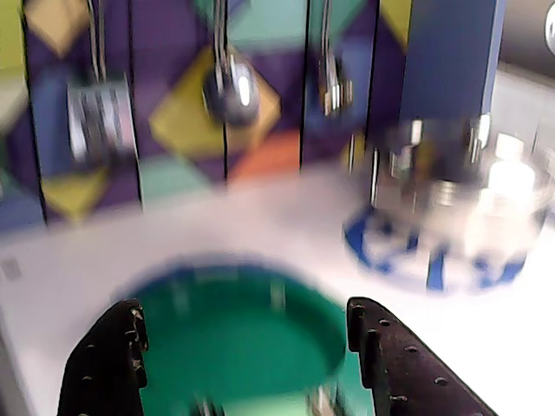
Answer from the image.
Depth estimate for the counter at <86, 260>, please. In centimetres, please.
Roughly 29.5 centimetres from the viewpoint.
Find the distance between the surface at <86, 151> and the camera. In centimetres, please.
Looks like 30.4 centimetres.
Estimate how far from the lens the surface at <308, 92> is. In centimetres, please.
It's roughly 37.7 centimetres from the lens.
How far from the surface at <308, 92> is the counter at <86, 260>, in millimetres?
Roughly 178 millimetres in a straight line.
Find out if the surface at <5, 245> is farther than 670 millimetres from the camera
nope
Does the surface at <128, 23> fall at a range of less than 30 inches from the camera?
yep
